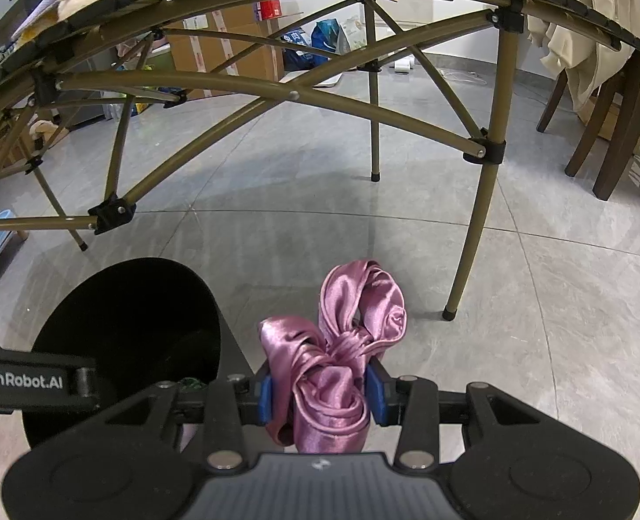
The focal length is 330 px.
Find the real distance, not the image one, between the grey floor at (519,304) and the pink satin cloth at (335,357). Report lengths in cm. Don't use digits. fifty-five centimetres
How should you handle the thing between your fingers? Keep a gentle but steady grip, since the smooth fabric could slip out.
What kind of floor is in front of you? Grey tiles
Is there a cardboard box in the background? Yes, there is.
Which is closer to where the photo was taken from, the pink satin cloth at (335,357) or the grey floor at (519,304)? the pink satin cloth
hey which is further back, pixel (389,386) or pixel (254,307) pixel (254,307)
